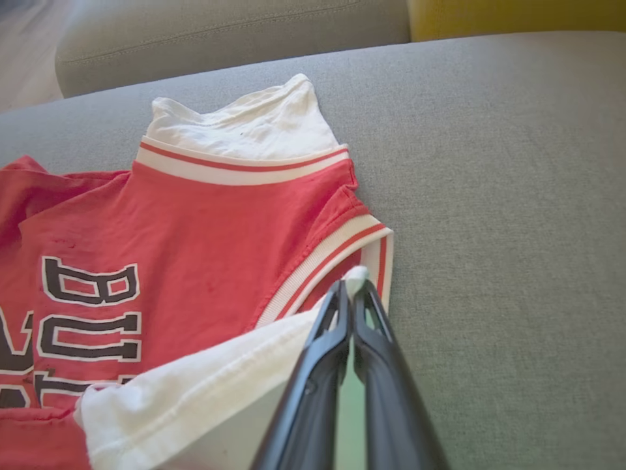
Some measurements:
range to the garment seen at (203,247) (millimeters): 225
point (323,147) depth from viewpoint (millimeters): 249
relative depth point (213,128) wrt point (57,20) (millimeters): -1167
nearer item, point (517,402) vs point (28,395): point (517,402)
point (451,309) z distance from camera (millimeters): 178
